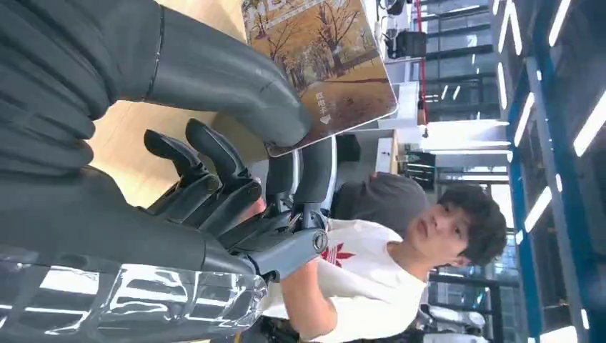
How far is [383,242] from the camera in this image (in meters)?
0.961

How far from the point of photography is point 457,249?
0.814m

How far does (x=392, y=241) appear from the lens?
953mm

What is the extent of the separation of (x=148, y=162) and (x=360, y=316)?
23.45 inches

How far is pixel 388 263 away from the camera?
2.910 ft

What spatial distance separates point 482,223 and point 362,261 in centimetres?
33.5

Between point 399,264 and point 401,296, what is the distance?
0.095 m

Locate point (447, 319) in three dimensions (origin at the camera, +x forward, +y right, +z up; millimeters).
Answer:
(1830, 860, -866)

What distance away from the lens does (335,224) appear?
3.660 ft

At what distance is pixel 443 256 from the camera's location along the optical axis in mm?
834

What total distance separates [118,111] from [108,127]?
27 mm

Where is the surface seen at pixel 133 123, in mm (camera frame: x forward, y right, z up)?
(425, -235, 70)

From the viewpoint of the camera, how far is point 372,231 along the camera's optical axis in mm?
1017

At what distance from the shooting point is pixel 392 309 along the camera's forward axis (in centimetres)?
80.3
